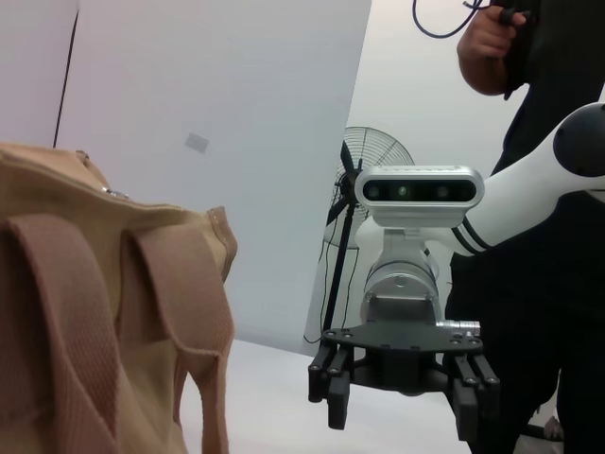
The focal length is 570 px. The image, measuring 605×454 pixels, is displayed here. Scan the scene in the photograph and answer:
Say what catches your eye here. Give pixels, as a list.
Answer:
- standing fan [348, 185]
- bag [95, 312]

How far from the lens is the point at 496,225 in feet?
1.96

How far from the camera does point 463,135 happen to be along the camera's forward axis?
7.374 ft

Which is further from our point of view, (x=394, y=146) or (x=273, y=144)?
(x=394, y=146)

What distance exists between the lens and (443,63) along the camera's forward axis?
7.255ft

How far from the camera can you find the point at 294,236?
2.755 ft

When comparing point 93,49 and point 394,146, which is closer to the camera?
point 93,49

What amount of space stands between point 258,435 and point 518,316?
1.675 ft

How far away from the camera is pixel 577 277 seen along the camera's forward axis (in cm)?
85.3

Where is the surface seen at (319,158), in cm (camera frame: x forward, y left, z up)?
(82.6, -3.3, 10.2)

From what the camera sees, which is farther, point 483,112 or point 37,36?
point 483,112

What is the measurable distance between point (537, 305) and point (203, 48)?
0.63m

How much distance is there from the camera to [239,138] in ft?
2.70

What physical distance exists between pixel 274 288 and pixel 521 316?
1.281 feet

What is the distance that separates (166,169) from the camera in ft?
2.72

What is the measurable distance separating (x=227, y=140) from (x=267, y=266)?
0.19 meters

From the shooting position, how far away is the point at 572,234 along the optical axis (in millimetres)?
843

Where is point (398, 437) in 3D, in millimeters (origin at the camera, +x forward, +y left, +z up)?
(657, -116, -236)
